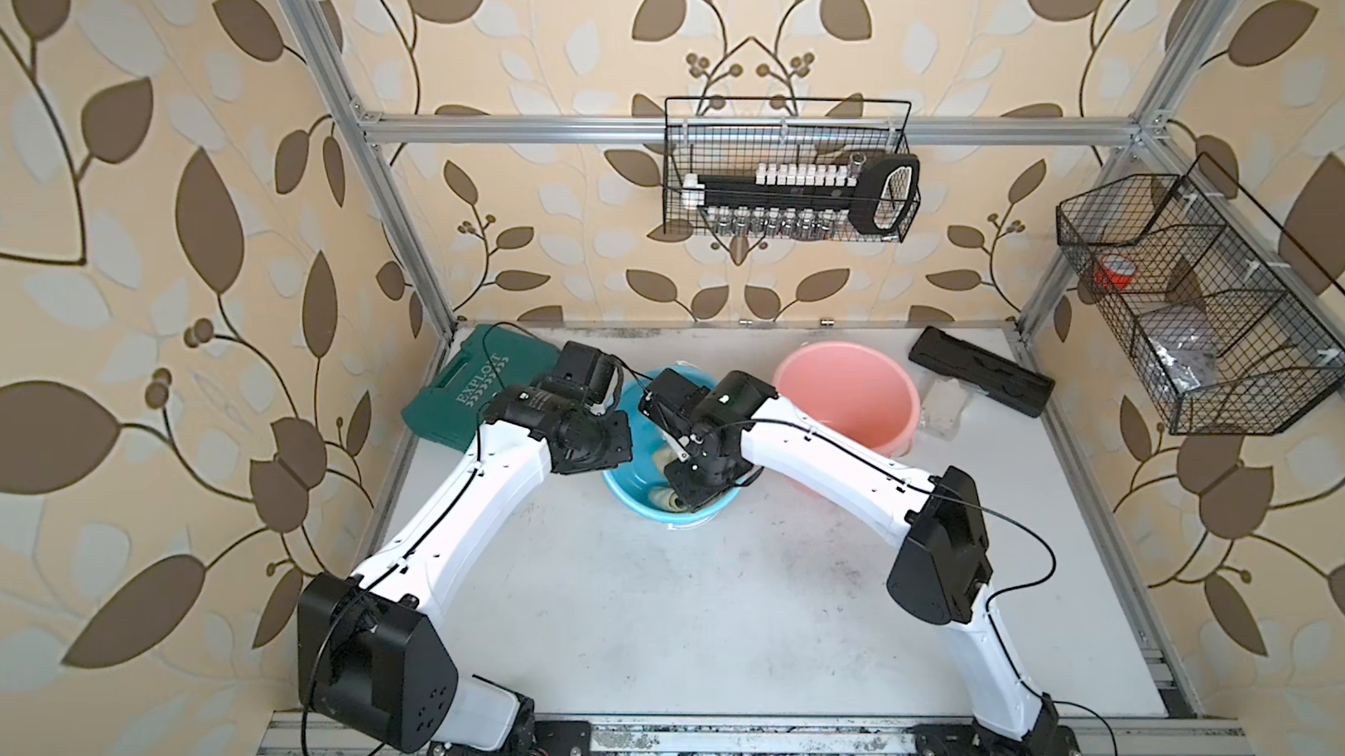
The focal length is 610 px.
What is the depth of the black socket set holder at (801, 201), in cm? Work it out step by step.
Opposite edges: (801, 164), (801, 238)
Physical size ~ 10.7 cm
Size in pixels = 238 - 164 = 74 px
Distance = focal length * physical size / size in pixels = 610 * 10.7 / 74 = 88.2 cm
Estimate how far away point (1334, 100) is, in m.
0.668
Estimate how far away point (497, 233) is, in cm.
110.6
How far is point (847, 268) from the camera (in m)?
1.163
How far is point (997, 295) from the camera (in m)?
1.212
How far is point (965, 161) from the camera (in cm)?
98.5
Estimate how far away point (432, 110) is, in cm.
93.5
